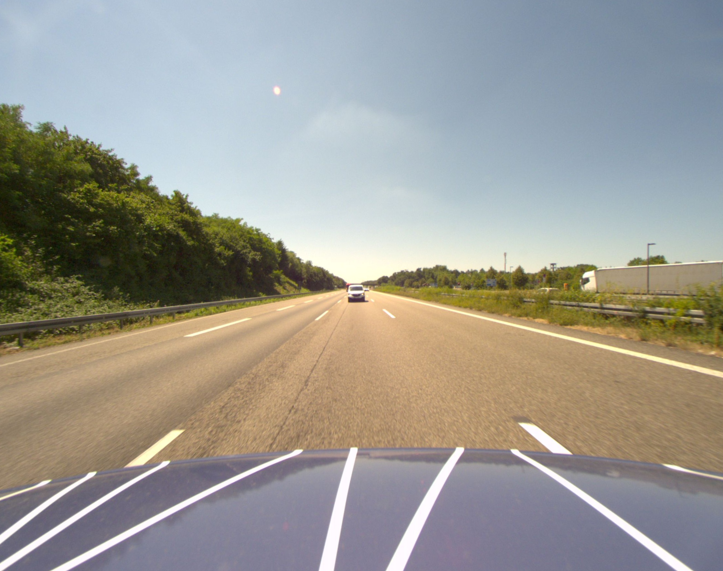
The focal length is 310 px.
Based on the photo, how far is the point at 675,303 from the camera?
8848 mm

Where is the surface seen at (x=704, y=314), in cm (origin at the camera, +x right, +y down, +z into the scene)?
(785, 68, 736)

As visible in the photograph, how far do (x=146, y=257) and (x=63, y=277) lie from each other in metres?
6.33

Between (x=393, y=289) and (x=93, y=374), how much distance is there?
63.2m

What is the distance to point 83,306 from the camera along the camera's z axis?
15.1 meters

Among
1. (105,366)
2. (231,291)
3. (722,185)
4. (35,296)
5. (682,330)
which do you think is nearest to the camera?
(105,366)

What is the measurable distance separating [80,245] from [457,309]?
22.2 m

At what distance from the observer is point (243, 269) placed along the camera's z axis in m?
42.6

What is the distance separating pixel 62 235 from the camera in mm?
16899

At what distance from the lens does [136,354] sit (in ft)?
27.0

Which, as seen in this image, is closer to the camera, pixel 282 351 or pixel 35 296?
pixel 282 351

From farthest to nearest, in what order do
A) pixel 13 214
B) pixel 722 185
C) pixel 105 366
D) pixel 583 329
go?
pixel 722 185 → pixel 13 214 → pixel 583 329 → pixel 105 366

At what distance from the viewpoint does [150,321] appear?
653 inches

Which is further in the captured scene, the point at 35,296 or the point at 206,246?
the point at 206,246

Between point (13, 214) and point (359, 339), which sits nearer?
point (359, 339)

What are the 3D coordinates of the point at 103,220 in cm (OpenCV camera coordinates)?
(-1587, -395, 1892)

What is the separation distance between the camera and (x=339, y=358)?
734 centimetres

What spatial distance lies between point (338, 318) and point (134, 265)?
14615mm

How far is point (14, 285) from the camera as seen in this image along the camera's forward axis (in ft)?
40.5

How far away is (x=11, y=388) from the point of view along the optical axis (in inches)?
214

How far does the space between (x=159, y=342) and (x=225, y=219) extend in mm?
45127

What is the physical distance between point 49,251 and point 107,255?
2.50 metres

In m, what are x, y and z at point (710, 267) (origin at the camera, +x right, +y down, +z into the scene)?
(30.23, -1.54, 27.93)
